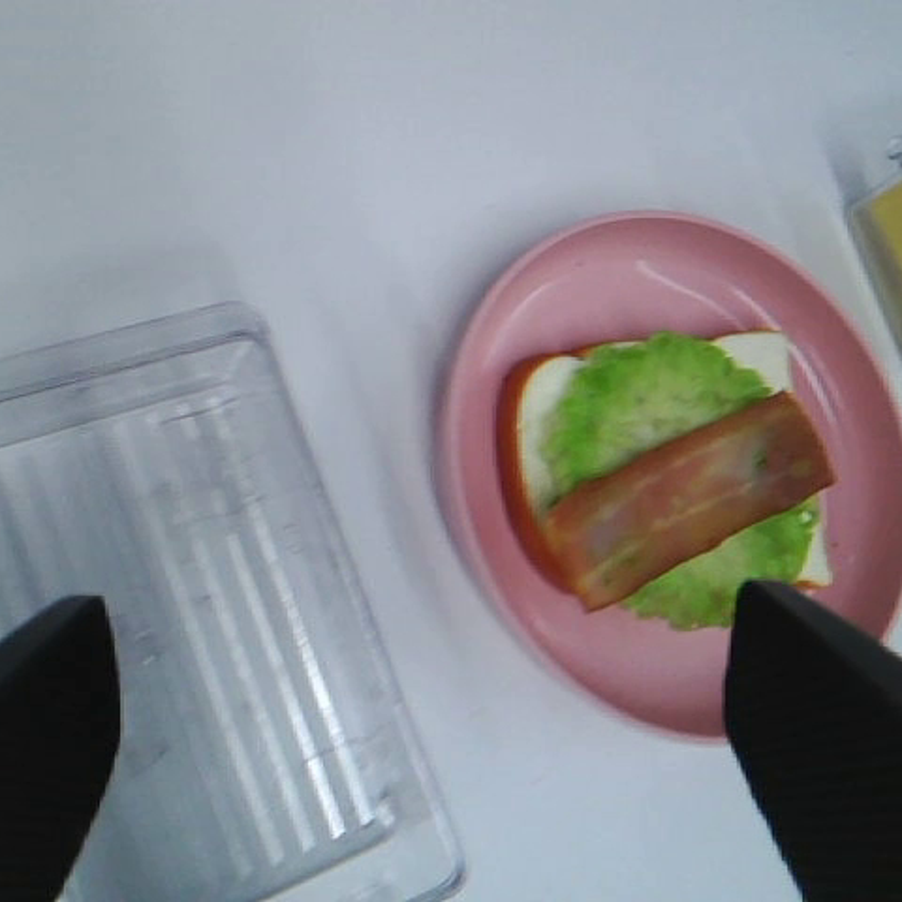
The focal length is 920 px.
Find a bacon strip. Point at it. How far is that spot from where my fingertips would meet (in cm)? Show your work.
Where the fingertips would meet: pixel (417, 653), depth ≈ 12.1 cm
Bacon strip: pixel (643, 517), depth ≈ 34.7 cm
Forward = object depth - fingertip depth = 34.7 - 12.1 = 22.6 cm
Right of the fingertips ≈ 8.4 cm
Down from the fingertips ≈ 0.9 cm
Distance = sqrt(forward^2 + right^2 + down^2) = sqrt(22.6^2 + 8.4^2 + 0.9^2) = 24.1 cm
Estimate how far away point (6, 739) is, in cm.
9.1
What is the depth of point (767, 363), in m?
0.39
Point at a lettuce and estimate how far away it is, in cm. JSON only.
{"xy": [636, 395], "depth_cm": 36.4}
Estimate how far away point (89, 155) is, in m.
0.34
